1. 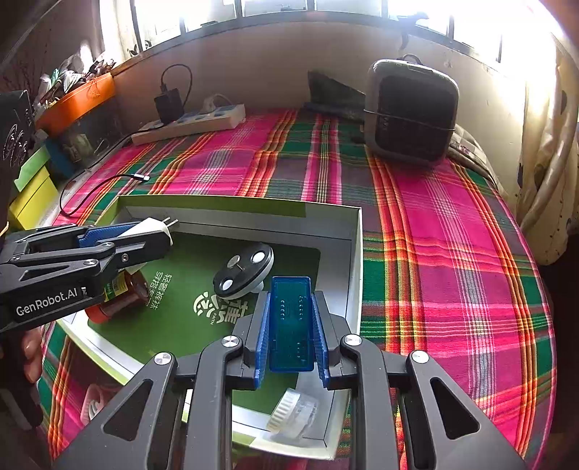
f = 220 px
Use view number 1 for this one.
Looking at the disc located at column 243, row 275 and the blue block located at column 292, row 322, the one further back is the disc.
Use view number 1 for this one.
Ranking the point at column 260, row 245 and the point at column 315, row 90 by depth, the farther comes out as the point at column 315, row 90.
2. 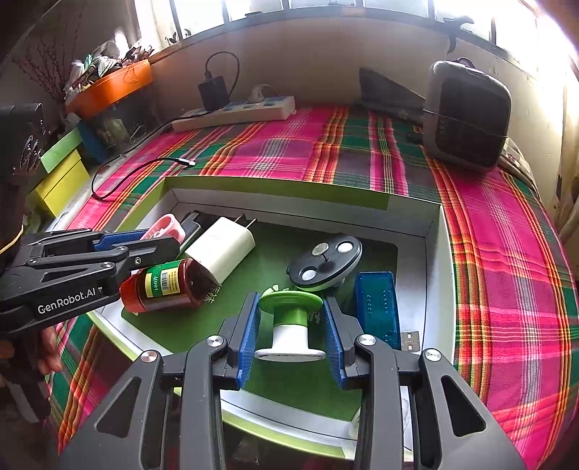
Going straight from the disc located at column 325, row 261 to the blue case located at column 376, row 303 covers 3.7 cm.
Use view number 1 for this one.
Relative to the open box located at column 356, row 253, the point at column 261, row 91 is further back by 24.6 cm.
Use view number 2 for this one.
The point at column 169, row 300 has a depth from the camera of 11.7 cm.
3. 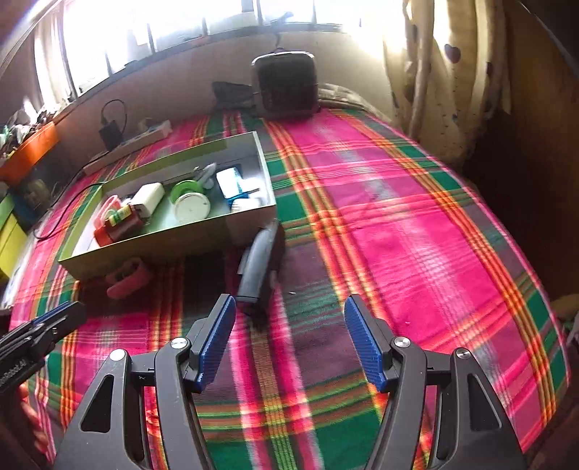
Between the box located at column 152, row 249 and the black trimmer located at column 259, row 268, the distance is 9.8 cm.
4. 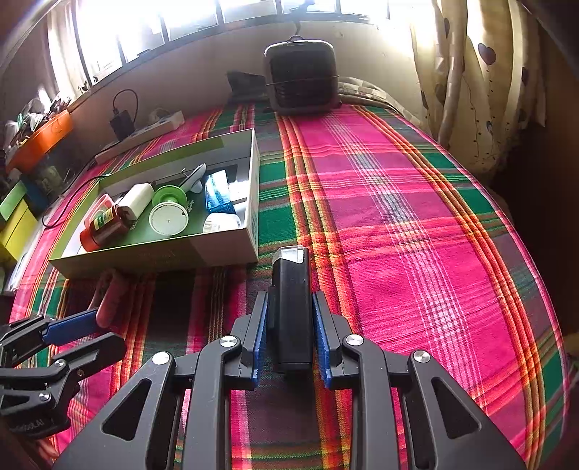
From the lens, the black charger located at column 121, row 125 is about 36.3 cm away.
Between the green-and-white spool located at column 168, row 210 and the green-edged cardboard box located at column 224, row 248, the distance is 6.6 cm.
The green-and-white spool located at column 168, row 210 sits 15.7 cm from the camera.
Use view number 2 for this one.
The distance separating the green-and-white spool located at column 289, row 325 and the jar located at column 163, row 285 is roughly 7.7 cm.
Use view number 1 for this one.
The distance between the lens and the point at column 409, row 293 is 14.2 cm.
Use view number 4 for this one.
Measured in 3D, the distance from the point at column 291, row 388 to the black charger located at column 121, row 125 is 59.3 cm.
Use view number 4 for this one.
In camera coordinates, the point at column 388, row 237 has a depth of 15.1 cm.
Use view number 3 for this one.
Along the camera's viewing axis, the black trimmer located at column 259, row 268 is 13.8 cm out.
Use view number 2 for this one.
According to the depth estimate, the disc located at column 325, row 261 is 12.4 cm from the camera.
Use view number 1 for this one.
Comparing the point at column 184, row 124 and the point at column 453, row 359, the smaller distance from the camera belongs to the point at column 453, row 359.
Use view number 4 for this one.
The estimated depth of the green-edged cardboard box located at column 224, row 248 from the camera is 13.8 cm.
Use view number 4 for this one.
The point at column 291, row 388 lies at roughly 9.8 cm from the camera.
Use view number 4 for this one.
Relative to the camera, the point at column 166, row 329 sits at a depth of 12.5 cm.
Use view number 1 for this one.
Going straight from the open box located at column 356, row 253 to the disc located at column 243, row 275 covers 7.0 cm.
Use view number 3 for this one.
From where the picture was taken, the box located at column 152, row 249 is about 16.1 cm away.
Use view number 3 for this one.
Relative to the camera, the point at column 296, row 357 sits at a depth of 12.2 cm.
